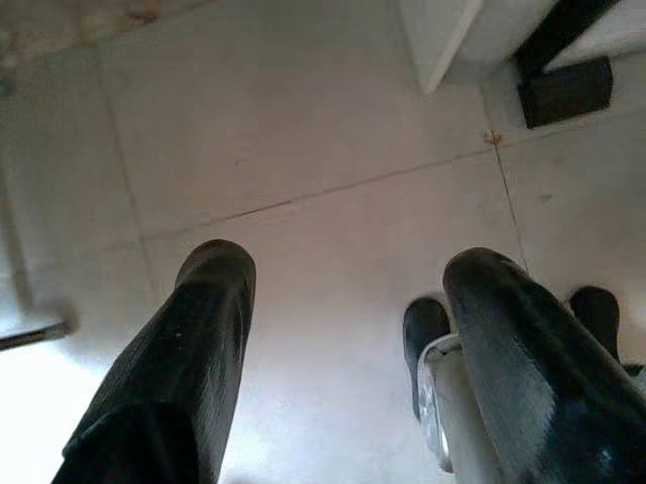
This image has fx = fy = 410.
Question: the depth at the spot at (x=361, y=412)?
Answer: 64.2 centimeters

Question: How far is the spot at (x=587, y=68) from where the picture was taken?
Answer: 57.4 centimeters

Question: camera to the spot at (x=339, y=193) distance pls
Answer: 64.6 centimeters

